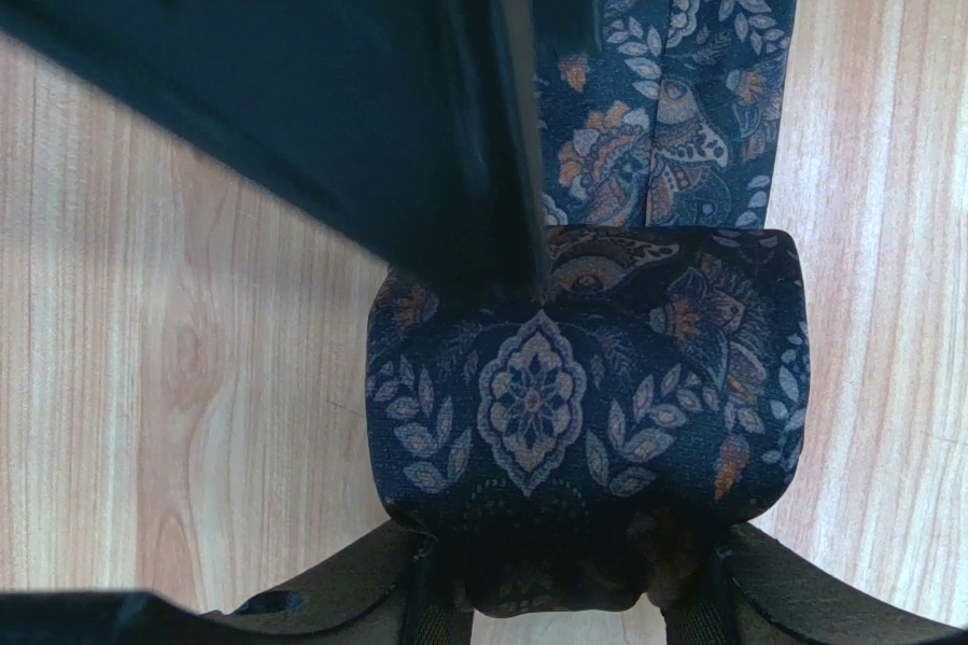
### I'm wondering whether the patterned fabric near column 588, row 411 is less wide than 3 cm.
no

